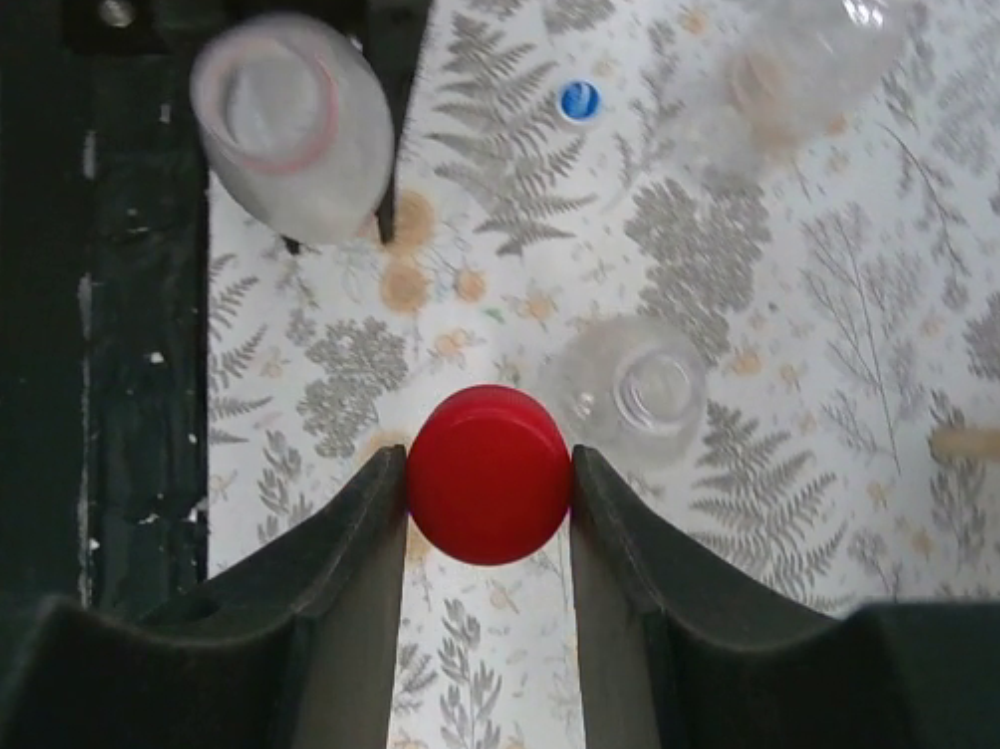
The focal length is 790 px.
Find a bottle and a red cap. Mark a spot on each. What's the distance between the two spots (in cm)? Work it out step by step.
Bottle: pixel (291, 112), depth ≈ 18.6 cm
Red cap: pixel (491, 471), depth ≈ 14.0 cm
Difference in the image plane ≈ 9.3 cm
Depth difference = 18.6 - 14.0 = 4.6 cm
Straight-line distance = sqrt(difference in the image plane^2 + depth difference^2) = sqrt(9.3^2 + 4.6^2) = 10.4 cm
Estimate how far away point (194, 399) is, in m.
0.463
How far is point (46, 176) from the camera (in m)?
0.467
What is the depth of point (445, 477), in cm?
14.0
